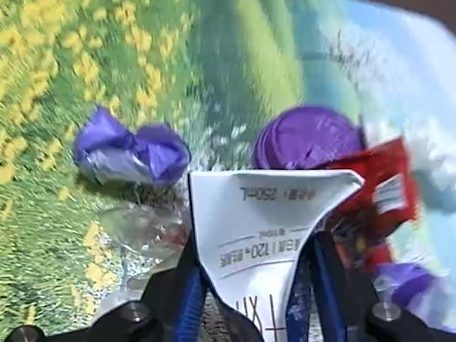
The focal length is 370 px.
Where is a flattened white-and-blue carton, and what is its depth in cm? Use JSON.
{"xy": [261, 281], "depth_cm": 9.8}
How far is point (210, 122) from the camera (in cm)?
25.5
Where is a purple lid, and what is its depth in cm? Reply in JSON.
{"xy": [307, 138], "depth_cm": 24.1}
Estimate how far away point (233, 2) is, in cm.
36.0
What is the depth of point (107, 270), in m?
0.174
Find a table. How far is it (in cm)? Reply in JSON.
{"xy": [24, 75], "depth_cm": 23.8}
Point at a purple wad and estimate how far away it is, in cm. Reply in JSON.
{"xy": [131, 150], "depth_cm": 18.9}
